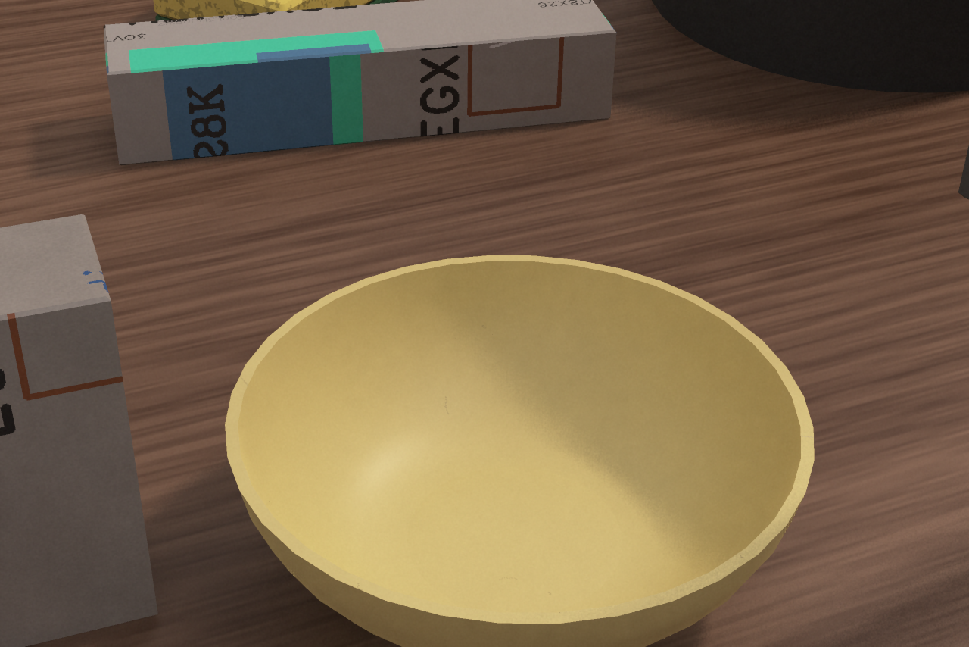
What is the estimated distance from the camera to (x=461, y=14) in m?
0.57

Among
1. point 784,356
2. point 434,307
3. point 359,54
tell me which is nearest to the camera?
point 434,307

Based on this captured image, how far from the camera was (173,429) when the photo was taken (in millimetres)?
420

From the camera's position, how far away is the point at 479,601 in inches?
14.26

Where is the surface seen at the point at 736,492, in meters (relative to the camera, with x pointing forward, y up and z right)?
(0.374, -0.042, 0.062)

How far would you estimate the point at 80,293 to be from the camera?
0.31 m

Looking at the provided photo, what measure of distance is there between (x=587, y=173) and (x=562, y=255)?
5.7cm

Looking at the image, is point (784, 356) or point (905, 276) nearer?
point (784, 356)

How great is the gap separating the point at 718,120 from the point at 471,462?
0.758ft

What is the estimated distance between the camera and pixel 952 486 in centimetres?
40.6

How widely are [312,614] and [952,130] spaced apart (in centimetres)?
33.9

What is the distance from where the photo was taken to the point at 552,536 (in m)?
0.38

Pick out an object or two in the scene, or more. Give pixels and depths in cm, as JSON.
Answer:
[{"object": "box", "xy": [353, 75], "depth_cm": 54.4}]

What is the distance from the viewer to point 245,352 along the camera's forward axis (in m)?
0.45

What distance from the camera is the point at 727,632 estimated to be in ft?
1.18

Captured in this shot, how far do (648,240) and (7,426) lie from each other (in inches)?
9.85

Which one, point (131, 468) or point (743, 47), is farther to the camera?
point (743, 47)

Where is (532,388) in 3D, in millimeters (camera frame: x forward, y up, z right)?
(416, -18, 13)
